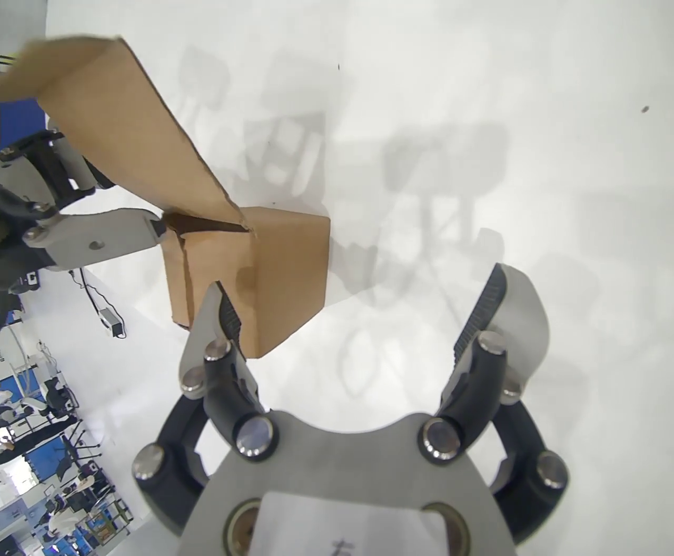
Locate a white label and estimate the distance from the camera (metres). If it isn't there, say 'NOT_FOUND'.
Answer: x=342, y=520, 0.044m
